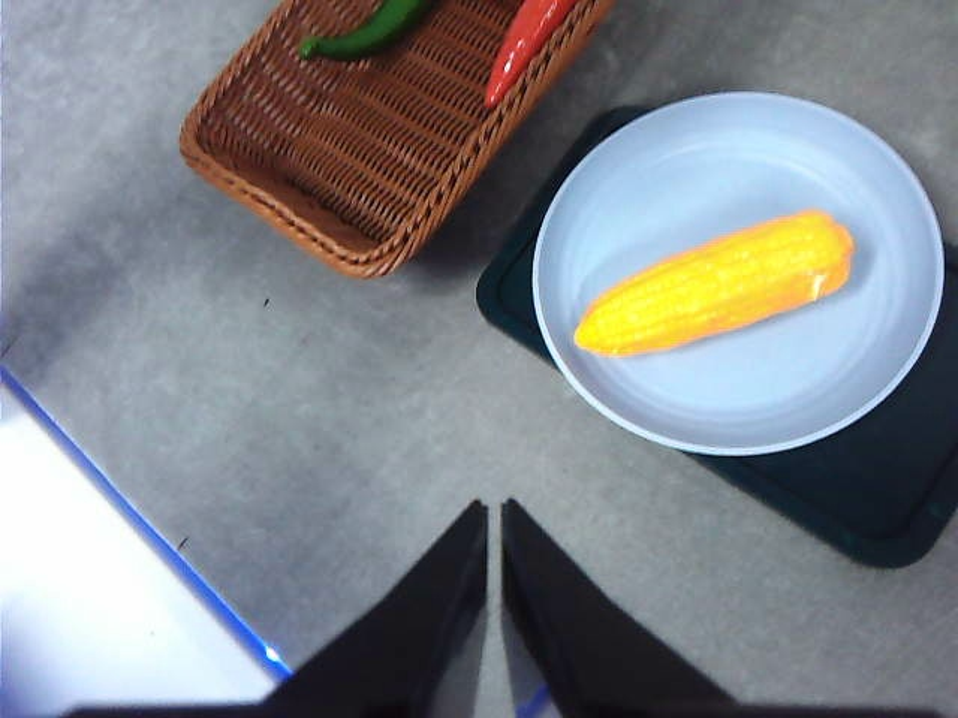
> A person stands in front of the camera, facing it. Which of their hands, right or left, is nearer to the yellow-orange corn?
left
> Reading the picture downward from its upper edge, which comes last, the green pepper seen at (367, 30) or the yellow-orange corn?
the yellow-orange corn
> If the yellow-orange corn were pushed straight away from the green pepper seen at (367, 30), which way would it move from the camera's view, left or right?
right
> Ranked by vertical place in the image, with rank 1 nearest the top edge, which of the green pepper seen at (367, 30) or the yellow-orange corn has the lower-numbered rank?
the green pepper
